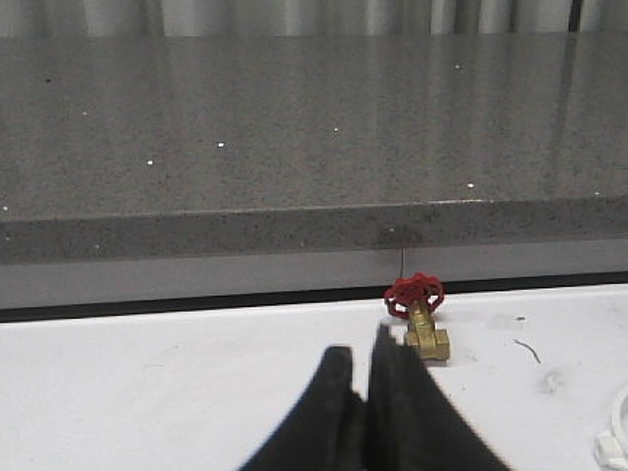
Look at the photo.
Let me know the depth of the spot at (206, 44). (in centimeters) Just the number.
111.4
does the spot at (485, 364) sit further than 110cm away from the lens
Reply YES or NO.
NO
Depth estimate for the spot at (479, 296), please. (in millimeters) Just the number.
641
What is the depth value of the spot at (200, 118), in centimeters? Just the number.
80.3
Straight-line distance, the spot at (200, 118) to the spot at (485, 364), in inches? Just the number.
16.9
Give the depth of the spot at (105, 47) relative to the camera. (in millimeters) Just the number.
1100
